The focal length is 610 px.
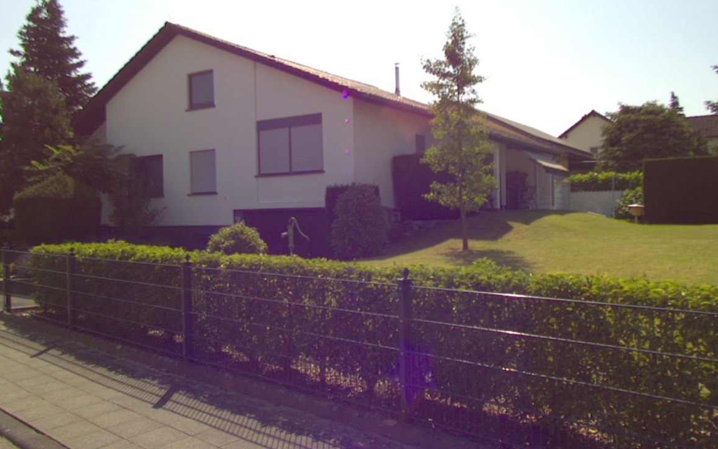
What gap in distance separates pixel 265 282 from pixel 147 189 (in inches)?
611

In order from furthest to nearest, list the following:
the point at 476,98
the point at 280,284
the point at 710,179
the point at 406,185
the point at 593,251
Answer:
the point at 710,179, the point at 406,185, the point at 476,98, the point at 593,251, the point at 280,284

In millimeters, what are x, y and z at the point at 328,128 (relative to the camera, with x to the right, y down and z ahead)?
(-851, -2626, 17203)

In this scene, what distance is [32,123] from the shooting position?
21.2 metres

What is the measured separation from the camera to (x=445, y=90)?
13.9 meters

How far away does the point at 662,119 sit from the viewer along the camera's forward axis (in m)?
31.8

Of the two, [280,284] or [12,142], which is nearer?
[280,284]

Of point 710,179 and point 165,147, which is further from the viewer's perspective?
point 710,179

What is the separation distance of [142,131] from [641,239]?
16201 mm

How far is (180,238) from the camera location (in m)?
20.6

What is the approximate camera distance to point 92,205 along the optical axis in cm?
1749

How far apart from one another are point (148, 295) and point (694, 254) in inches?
382

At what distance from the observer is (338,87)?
652 inches

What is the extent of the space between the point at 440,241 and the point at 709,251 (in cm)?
602

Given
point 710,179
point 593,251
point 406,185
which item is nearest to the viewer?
point 593,251

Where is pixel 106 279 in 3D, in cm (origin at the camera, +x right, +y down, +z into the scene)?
(-298, 63, 719)

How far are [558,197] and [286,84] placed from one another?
14.8 m

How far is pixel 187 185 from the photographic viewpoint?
2027 centimetres

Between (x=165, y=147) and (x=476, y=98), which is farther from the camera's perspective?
(x=165, y=147)

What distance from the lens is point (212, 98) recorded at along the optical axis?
19.9 meters

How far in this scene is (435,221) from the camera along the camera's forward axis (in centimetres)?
1813

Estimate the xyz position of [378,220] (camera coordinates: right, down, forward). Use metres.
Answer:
(0.45, -0.09, 14.01)

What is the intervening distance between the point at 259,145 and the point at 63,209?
582 cm
